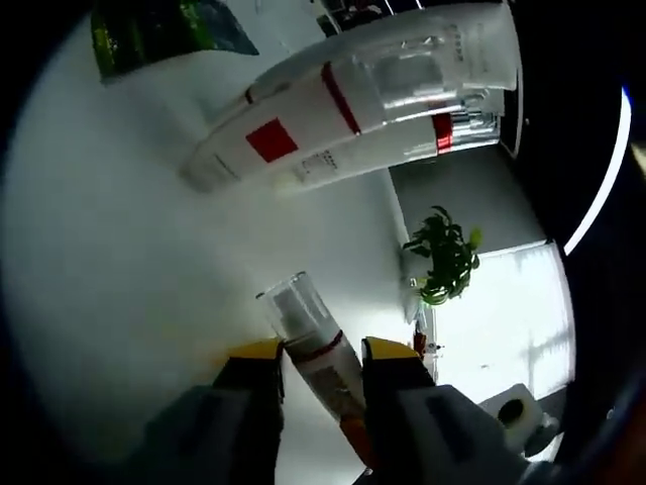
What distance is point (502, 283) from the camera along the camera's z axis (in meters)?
1.69

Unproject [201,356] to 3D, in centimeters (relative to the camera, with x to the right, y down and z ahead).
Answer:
(-5.9, 5.3, 7.7)

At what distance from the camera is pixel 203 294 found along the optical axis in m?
0.09

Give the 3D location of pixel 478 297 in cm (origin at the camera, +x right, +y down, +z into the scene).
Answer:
(160.8, 57.9, 177.4)

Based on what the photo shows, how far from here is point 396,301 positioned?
0.56 meters

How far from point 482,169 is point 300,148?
3.35 meters

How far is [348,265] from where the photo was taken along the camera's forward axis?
0.27 m

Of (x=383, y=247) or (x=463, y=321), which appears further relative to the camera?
(x=463, y=321)

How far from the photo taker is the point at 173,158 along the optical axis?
0.08m

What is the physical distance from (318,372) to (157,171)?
4.85 inches

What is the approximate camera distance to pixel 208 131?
0.10 meters

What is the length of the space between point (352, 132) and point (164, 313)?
0.10m

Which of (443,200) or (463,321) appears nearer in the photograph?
(463,321)

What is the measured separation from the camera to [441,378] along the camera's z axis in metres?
1.55

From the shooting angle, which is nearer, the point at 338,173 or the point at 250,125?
the point at 250,125

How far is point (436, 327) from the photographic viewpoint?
1856 millimetres

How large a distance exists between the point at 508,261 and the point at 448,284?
6.265ft

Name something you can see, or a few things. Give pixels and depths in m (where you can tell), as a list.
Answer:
- table (121,263)
- small bottle (315,354): 0.093 m
